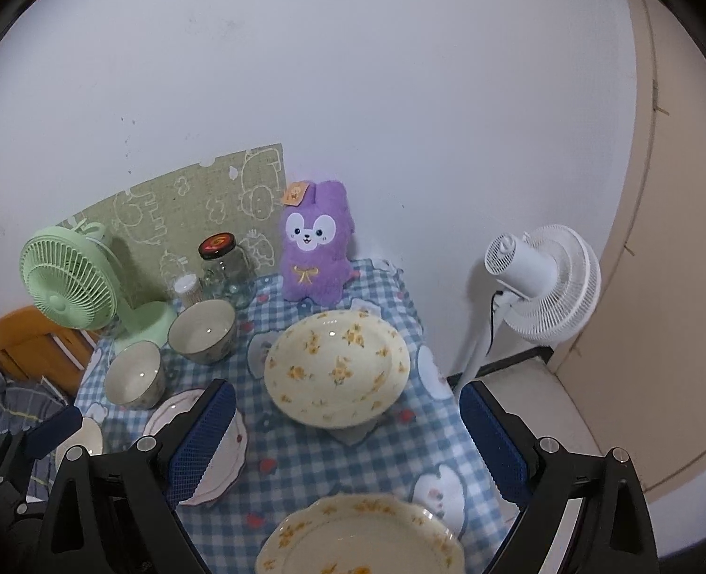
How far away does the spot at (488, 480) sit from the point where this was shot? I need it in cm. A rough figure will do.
~27 cm
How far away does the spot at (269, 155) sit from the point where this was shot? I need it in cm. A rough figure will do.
~47 cm
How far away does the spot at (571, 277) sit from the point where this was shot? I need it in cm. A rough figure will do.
~49 cm
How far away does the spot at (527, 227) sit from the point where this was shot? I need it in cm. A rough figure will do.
~70 cm
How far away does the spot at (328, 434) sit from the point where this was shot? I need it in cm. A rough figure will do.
~34 cm
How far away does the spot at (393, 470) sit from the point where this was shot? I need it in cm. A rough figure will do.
~30 cm
